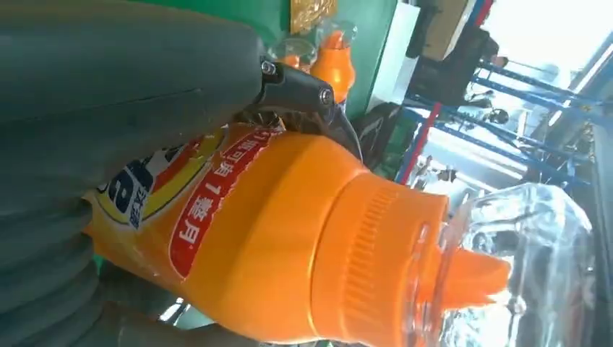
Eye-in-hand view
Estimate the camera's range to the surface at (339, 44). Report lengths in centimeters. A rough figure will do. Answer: 45cm
